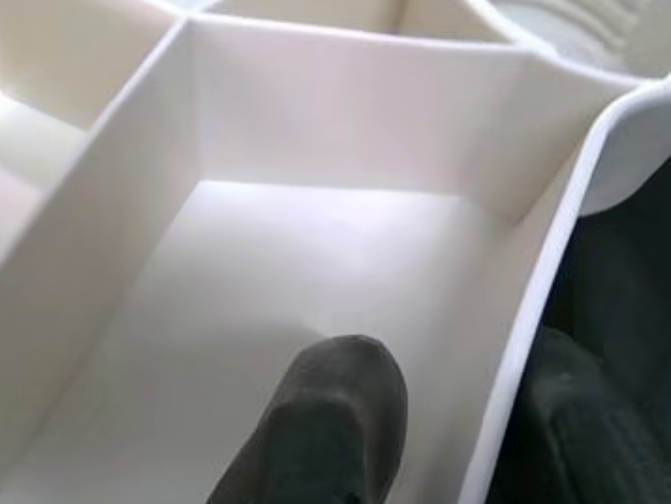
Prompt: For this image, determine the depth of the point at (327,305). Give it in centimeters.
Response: approximately 12.6 cm

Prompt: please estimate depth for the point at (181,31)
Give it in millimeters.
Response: approximately 118 mm

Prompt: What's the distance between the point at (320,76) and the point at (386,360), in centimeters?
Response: approximately 5.7 cm

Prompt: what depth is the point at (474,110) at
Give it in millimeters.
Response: approximately 119 mm

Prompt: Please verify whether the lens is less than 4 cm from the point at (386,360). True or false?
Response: false

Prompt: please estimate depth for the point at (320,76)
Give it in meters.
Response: approximately 0.120 m

